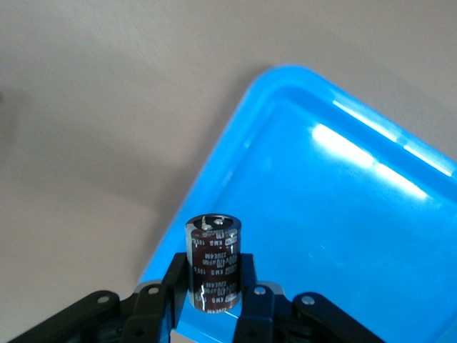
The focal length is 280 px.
**Question:** Is the electrolytic capacitor more than 5 centimetres in width?
A: Yes B: No
**Answer:** B

**Question:** What's the end-to-end length of the electrolytic capacitor?
A: 3.0 centimetres B: 1.7 centimetres C: 5.2 centimetres
**Answer:** C

**Question:** If I drew a straight line from the tray @ (343, 214) to the electrolytic capacitor @ (213, 250), how long would it be?
A: 31.5 centimetres B: 17.0 centimetres
**Answer:** B

**Question:** Checking: how far is the electrolytic capacitor from my camera right now?
A: 46.6 centimetres B: 7.5 centimetres C: 13.7 centimetres D: 25.3 centimetres
**Answer:** C

